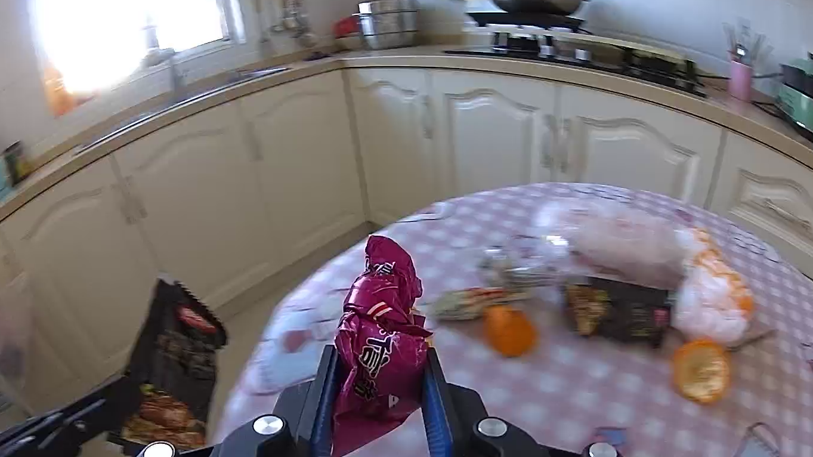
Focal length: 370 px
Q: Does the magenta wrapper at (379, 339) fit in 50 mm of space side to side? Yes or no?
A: yes
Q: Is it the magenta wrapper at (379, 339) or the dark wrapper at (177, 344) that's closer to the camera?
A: the magenta wrapper
